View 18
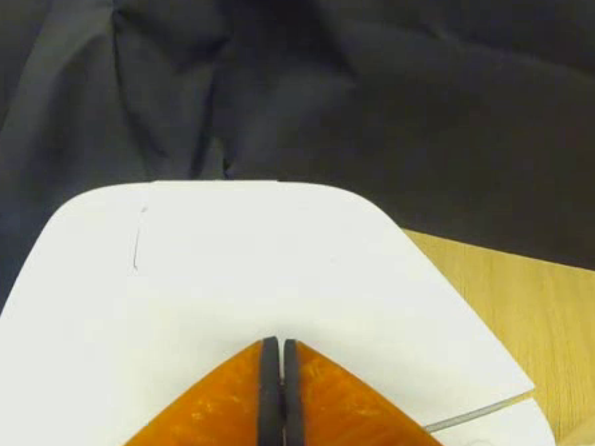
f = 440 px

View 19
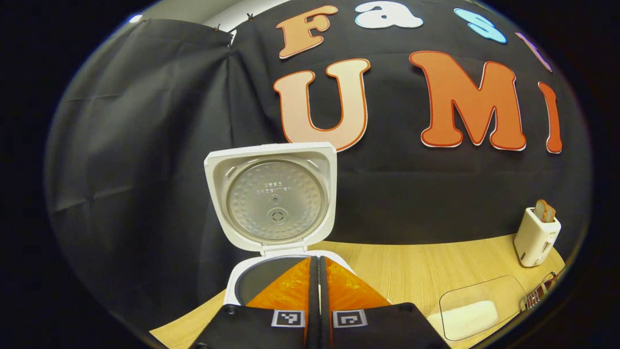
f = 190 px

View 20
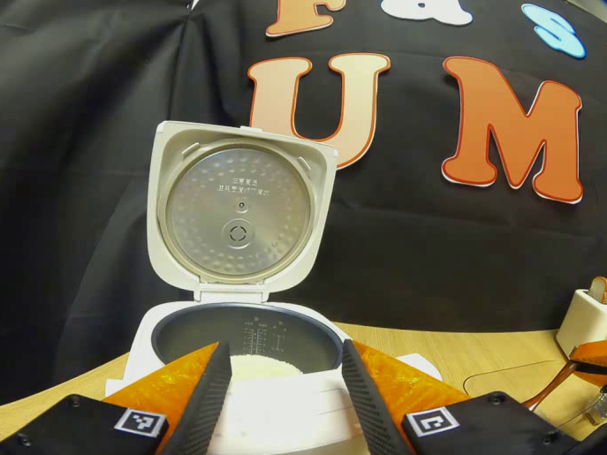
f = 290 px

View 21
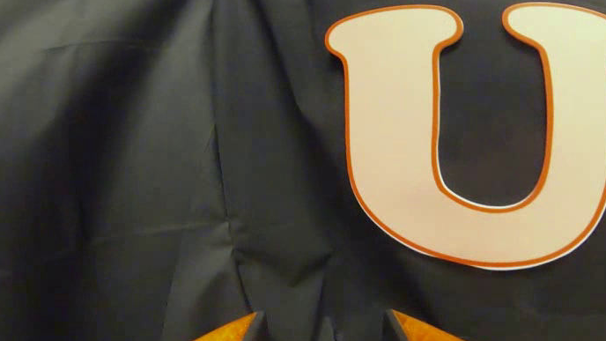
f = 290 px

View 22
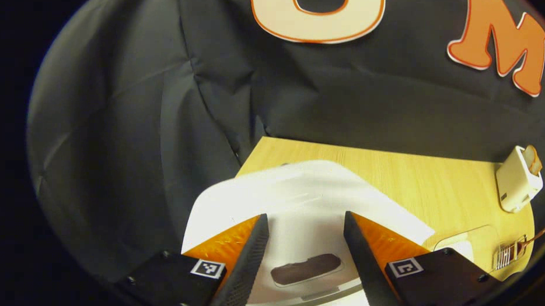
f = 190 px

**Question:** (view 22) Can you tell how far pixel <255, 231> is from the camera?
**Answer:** That's 13.4 cm.

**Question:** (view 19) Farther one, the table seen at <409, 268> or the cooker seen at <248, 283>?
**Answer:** The table, I'd say.

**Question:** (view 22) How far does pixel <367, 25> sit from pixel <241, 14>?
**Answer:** roughly 30.6 cm

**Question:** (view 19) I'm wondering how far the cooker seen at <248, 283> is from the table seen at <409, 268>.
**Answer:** Roughly 47.8 cm.

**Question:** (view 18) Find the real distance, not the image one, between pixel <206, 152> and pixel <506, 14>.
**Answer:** About 51.4 cm.

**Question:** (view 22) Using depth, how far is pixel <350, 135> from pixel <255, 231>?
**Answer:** About 48.2 cm, straight-line.

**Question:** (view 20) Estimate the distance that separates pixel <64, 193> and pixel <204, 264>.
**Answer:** approx 42.3 cm

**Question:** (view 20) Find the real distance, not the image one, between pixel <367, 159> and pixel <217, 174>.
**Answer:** Just about 33.3 cm.

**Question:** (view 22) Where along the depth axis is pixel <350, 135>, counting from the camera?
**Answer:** 52.5 cm.

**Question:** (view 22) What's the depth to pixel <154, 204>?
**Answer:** Roughly 56.9 cm.

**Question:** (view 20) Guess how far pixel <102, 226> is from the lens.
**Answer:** Approximately 55.8 cm.

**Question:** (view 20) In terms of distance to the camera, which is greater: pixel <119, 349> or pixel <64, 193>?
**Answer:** Pixel <119, 349> is farther.

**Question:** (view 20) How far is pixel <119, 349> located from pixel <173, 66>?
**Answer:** Best guess: 98.1 cm.

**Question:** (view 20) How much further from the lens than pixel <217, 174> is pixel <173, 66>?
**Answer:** It's 36.6 cm farther away.

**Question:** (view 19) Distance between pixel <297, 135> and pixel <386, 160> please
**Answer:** The distance is about 30.4 cm.

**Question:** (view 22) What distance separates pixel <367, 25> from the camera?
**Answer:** I'd say 24.4 cm.

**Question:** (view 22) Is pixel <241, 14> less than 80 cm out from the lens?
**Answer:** Yep

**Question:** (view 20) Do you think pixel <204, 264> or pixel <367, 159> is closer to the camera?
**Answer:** That's pixel <204, 264>.

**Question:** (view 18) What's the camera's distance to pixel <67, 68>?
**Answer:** Approximately 53.7 cm.

